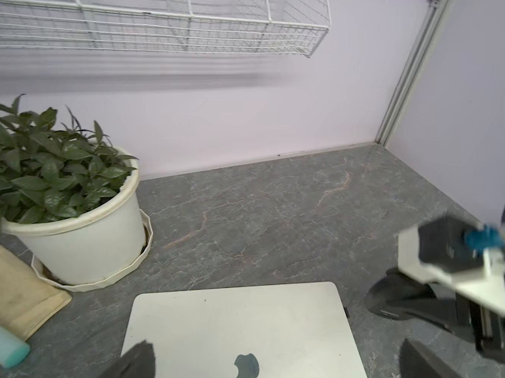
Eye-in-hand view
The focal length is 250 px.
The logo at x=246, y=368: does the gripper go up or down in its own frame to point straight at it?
Down

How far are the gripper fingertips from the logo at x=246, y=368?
Approximately 0.263 m

